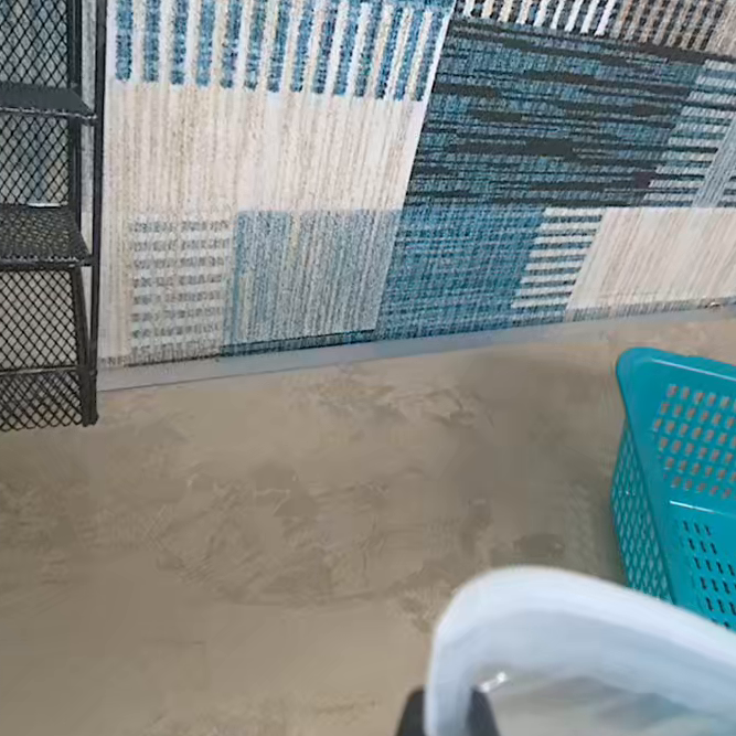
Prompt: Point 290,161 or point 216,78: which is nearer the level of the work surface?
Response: Point 290,161.

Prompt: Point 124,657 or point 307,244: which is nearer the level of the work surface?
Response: Point 124,657.

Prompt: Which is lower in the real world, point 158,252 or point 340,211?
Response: Point 158,252.

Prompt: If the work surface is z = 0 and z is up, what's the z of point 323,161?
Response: ~14.1 cm.

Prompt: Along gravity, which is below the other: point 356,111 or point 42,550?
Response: Point 42,550.

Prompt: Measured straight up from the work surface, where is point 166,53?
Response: ~20.3 cm.

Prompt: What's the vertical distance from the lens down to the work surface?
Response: ~39.1 cm.

